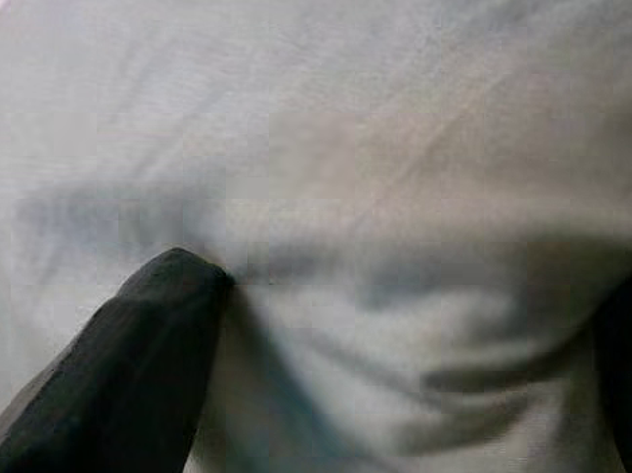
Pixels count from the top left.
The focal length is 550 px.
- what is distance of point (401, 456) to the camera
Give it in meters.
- Approx. 0.079 m
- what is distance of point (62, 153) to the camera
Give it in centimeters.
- Approx. 11.4 cm
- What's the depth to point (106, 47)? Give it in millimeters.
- Approx. 109 mm
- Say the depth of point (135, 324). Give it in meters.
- Approx. 0.073 m
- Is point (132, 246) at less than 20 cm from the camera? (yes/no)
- Yes
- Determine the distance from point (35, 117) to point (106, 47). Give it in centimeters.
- Approx. 2.7 cm
